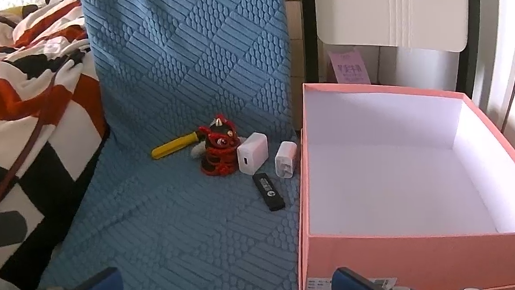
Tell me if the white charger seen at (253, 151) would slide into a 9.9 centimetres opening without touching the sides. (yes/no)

Yes.

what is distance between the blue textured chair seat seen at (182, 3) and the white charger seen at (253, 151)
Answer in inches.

11.2

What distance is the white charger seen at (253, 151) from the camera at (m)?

0.519

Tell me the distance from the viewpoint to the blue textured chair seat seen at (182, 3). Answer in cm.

48.4

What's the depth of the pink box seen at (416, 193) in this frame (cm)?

44.4

